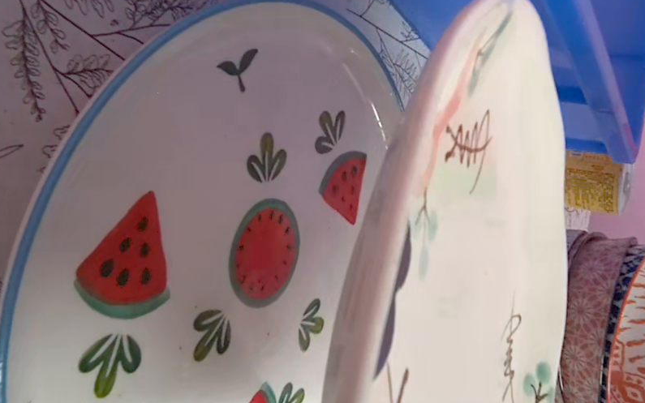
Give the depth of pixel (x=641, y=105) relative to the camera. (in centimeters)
37 centimeters

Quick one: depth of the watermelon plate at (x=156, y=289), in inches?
7 inches

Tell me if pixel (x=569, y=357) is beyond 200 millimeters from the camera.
yes

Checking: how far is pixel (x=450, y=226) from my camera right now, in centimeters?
15 centimeters

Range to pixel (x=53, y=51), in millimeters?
151 millimeters

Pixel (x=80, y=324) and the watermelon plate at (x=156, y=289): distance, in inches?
1 inch

